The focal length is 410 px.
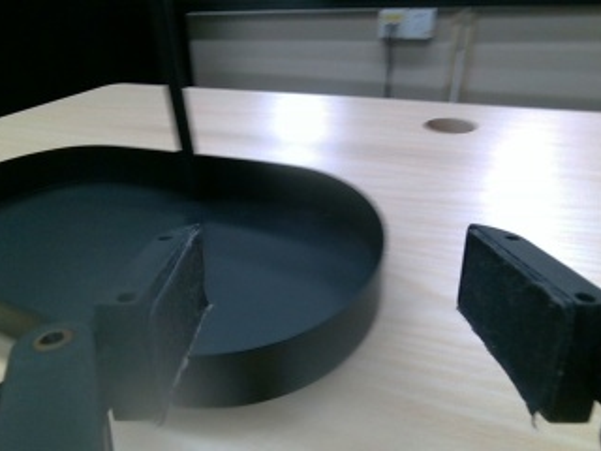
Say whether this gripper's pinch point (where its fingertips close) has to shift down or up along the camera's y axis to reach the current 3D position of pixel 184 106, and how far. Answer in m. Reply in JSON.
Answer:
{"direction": "up", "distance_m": 0.084}

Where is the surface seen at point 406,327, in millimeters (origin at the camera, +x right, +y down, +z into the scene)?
(47, 46, 183)

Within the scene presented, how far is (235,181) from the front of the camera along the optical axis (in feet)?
0.918

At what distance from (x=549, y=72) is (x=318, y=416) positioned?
4.391ft

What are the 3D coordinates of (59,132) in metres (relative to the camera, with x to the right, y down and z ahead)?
(-0.280, -0.108, 0.467)

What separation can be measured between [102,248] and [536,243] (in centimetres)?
25.5

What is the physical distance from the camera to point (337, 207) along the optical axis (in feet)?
0.810

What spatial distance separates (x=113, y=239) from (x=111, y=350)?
0.204 metres

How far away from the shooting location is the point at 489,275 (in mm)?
87

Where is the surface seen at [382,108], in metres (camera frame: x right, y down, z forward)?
(0.094, -0.136, 0.474)

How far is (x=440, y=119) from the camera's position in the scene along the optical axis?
429 millimetres

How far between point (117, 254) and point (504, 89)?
132.9 centimetres

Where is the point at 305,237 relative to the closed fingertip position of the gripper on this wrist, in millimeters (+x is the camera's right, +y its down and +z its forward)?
(-5, -1, 129)

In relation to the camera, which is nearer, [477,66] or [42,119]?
[42,119]

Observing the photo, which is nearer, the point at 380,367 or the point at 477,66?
the point at 380,367

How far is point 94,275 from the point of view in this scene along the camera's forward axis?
22.1 cm

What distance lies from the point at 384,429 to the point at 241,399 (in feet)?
0.171

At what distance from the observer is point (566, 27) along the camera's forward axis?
3.598ft

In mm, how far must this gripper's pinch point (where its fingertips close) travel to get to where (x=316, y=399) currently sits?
71

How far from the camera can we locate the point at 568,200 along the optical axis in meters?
0.275

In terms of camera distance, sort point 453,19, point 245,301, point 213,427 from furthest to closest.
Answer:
point 453,19 → point 245,301 → point 213,427

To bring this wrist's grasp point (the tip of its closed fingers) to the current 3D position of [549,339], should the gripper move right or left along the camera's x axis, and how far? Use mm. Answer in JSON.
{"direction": "right", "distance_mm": 35}

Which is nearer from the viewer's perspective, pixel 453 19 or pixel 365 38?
pixel 453 19

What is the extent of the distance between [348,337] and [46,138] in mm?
442

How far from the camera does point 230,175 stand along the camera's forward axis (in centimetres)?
28.0

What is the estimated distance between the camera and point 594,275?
0.679 feet

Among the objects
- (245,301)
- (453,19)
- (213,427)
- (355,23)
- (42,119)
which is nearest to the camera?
(213,427)
